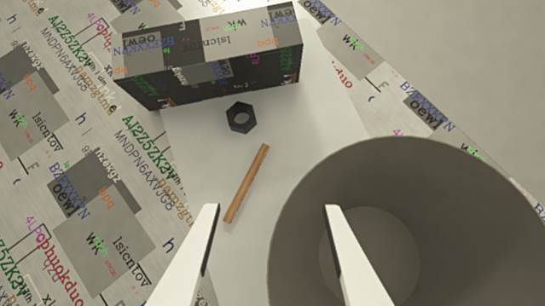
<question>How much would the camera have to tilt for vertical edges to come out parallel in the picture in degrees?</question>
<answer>76</answer>
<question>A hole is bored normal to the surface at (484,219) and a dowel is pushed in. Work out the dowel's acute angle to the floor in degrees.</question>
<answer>24</answer>
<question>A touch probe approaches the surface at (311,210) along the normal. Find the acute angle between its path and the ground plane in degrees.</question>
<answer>29</answer>
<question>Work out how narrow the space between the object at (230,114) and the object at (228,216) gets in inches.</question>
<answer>0.9</answer>
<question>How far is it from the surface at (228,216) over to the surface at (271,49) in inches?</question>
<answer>7.1</answer>
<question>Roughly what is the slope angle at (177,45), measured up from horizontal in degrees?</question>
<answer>0</answer>
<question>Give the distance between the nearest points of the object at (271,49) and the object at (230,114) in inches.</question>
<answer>0.7</answer>
